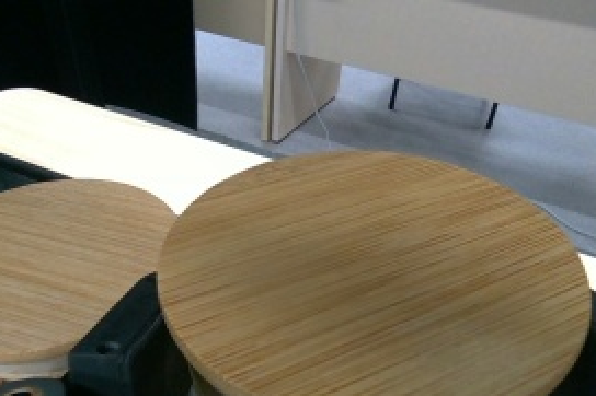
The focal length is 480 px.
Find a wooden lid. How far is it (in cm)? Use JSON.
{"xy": [375, 289], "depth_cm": 6.1}
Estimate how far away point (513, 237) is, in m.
0.070
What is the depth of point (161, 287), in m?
0.061
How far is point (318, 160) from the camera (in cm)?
8.6
